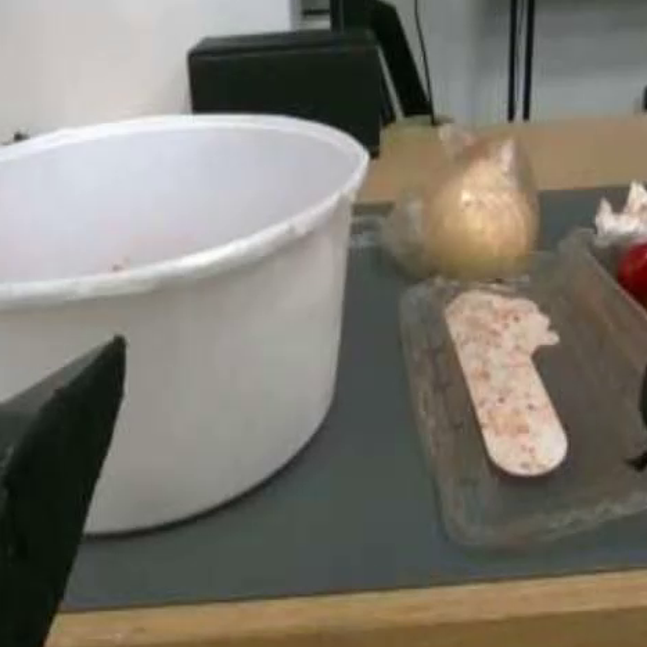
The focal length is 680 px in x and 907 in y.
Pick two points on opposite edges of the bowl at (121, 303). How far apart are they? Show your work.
True span ≈ 21.2 cm
Opposite edges: (94, 127), (156, 526)
Apparent span = sqrt((156 - 94)^2 + (526 - 127)^2) = 404 px
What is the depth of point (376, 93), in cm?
70.9
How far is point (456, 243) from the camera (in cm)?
44.1
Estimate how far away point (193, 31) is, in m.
0.808
